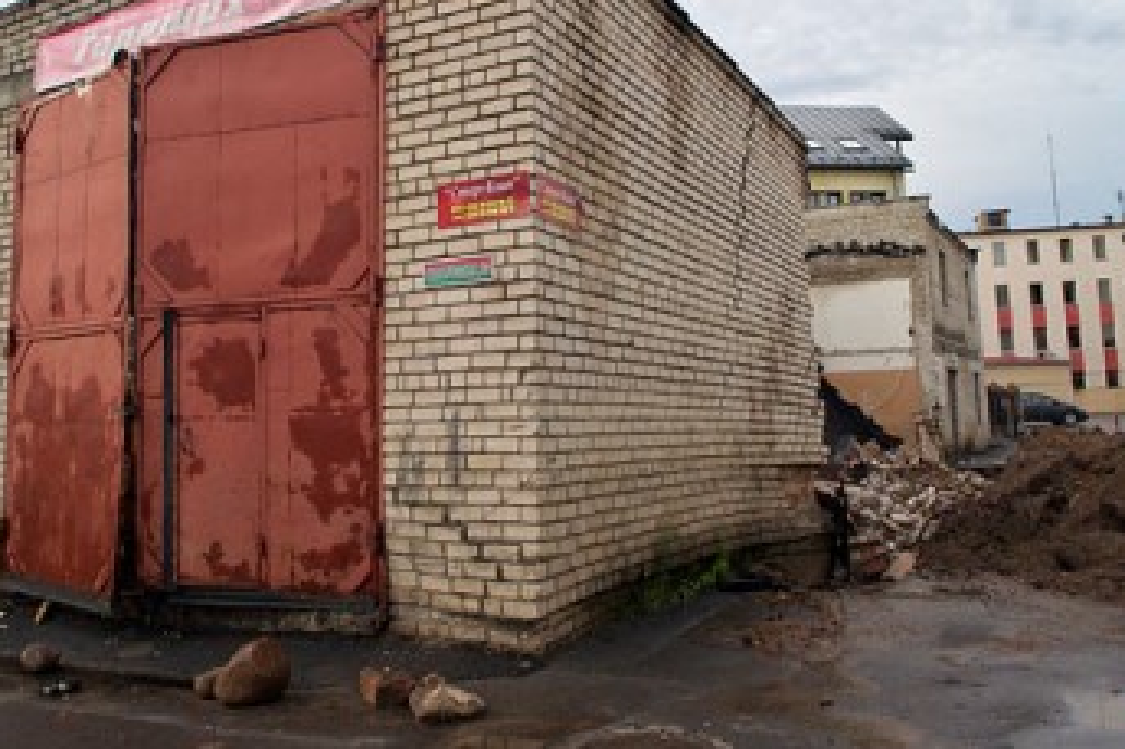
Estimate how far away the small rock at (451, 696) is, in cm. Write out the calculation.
Opposite edges: (408, 702), (485, 702)
True size ≈ 35.9 cm
Apparent size = 485 − 408 = 77 px
Focal length ≈ 1010 px
Depth = focal length × true size ÷ apparent size = 1010 × 35.9 ÷ 77 = 470.9 cm
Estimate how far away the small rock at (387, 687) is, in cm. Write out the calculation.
Opposite edges: (358, 685), (415, 685)
True size ≈ 28.0 cm
Apparent size = 415 − 358 = 57 px
Depth = focal length × true size ÷ apparent size = 1010 × 28.0 ÷ 57 = 496.1 cm
